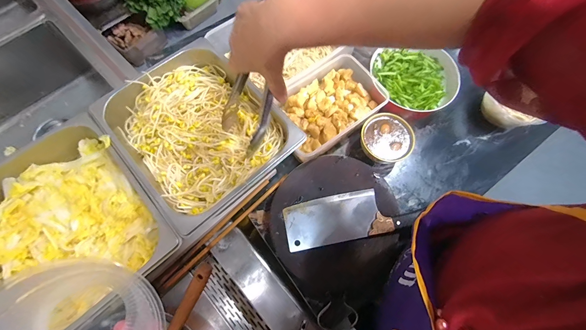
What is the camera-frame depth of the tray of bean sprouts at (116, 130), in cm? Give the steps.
Edges: (153, 66), (247, 192)
Actual size across the view: about 29.8 cm
Size in the image = sqrt((247 - 153)^2 + (192 - 66)^2) = 157 px
Focal length: about 270 px
Depth = focal length * actual size / size in the image = 270 * 29.8 / 157 = 51.2 cm
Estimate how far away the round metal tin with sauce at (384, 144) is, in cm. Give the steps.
Edges: (368, 164), (412, 127)
Actual size across the view: about 12.2 cm
Size in the image = sqrt((412 - 368)^2 + (164 - 127)^2) = 57 px
Depth = focal length * actual size / size in the image = 270 * 12.2 / 57 = 57.8 cm
